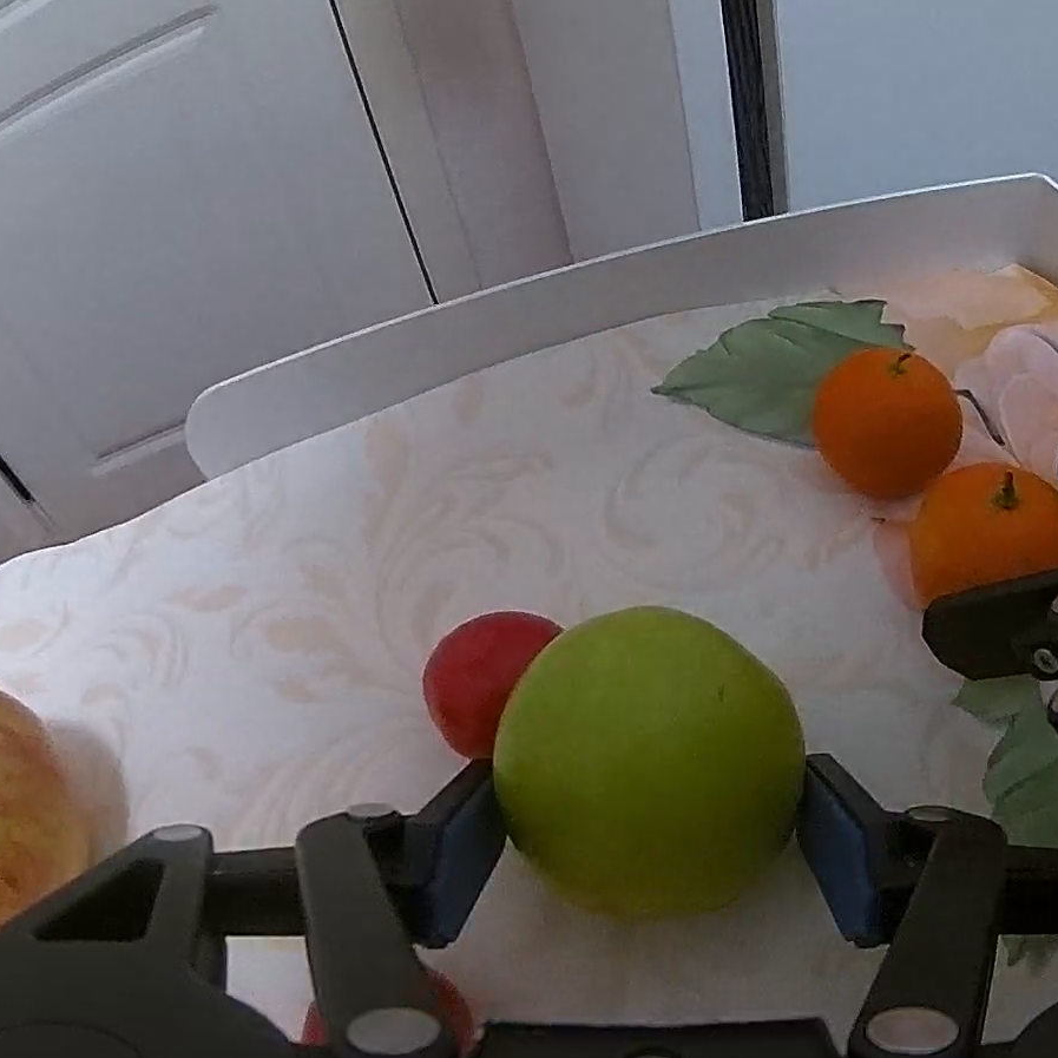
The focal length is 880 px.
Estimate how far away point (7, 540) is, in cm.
118.0
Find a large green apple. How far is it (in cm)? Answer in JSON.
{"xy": [648, 750], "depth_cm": 12.3}
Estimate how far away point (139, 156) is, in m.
0.86
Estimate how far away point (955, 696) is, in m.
0.18
